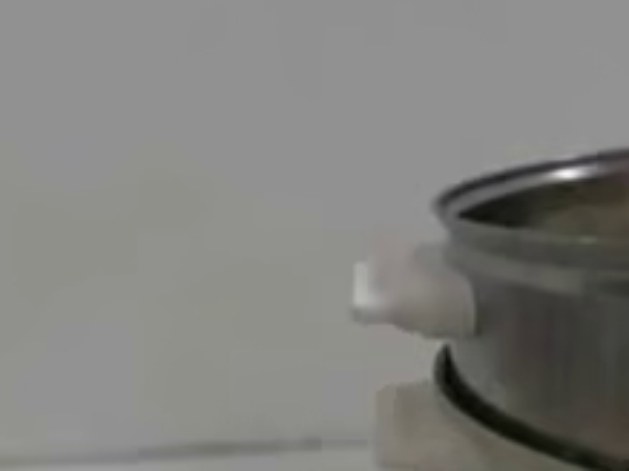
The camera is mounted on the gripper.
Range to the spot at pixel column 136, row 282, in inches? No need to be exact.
approximately 28 in
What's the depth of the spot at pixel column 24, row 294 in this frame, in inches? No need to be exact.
approximately 28 in
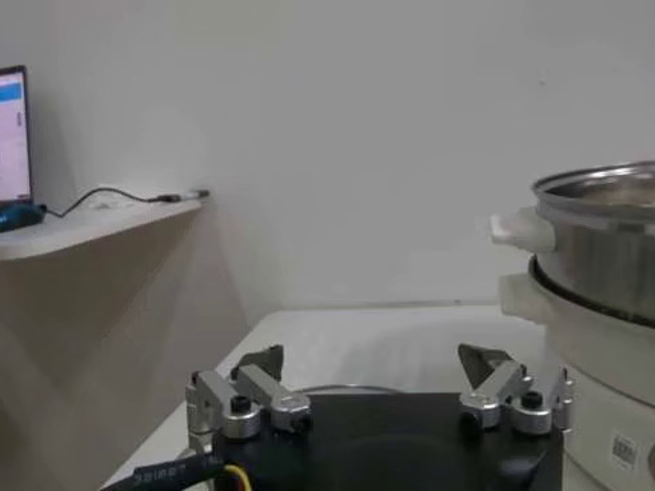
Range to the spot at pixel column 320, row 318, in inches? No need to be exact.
approximately 29 in
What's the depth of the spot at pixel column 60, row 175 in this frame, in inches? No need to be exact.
approximately 33 in
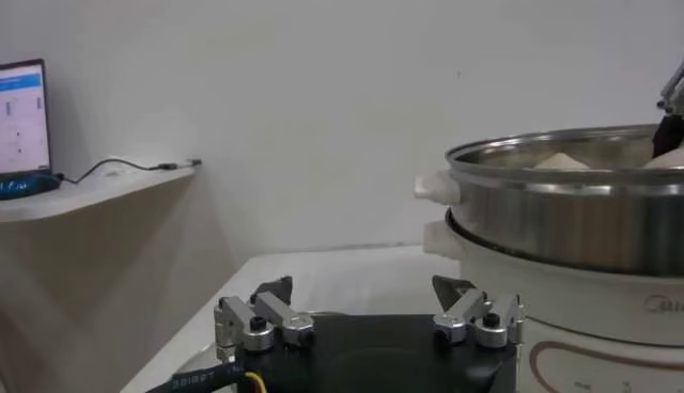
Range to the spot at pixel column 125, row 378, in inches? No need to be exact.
approximately 37 in
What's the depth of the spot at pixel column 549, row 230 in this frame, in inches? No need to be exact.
approximately 10 in
